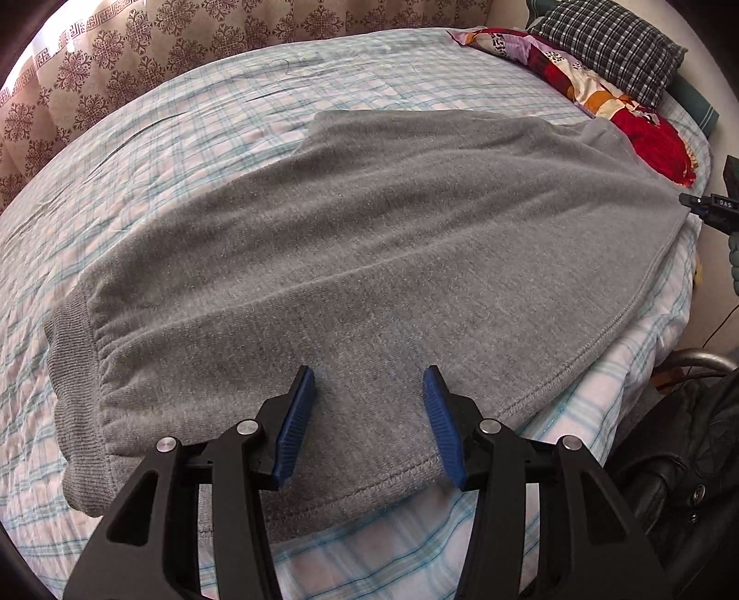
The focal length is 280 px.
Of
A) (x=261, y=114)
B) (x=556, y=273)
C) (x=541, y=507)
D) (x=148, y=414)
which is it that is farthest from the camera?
(x=261, y=114)

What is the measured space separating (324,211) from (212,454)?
15.5 cm

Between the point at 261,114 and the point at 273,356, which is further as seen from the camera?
the point at 261,114

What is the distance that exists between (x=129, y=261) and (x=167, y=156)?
0.20 m

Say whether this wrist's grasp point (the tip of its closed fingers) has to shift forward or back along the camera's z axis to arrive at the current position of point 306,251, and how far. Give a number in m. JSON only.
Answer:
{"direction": "forward", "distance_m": 0.038}

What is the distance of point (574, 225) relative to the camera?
0.607 feet

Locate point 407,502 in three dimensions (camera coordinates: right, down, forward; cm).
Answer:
(1.8, 8.6, 9.9)

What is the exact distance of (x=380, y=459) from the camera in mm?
100

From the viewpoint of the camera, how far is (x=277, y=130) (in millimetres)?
245

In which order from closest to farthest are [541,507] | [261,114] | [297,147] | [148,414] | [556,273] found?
[541,507] < [148,414] < [556,273] < [297,147] < [261,114]

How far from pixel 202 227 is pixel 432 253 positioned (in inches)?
5.78

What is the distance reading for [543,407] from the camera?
0.363 feet

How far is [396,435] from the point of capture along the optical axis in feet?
0.35

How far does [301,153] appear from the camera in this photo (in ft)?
0.65

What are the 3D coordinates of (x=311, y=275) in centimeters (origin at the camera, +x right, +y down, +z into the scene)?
(-3.0, -1.5, 15.4)

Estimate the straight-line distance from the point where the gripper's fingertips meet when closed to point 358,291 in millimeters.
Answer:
44

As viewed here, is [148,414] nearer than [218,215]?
Yes

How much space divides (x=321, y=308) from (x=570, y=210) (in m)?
0.23

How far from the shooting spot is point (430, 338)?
0.444 ft

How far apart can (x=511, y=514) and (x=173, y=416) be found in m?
0.14

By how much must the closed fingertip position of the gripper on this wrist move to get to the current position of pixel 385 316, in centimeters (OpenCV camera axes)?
(1.0, -2.8, 1.1)

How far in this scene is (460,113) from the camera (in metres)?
0.25

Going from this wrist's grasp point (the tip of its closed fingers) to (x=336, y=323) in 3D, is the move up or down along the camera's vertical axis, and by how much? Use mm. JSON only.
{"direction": "up", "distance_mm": 25}

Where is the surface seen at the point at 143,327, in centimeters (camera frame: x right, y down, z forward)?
(-12.6, 1.4, 12.5)

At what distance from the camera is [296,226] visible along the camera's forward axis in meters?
0.17

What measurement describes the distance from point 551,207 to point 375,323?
0.19m

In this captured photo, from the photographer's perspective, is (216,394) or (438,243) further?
(438,243)
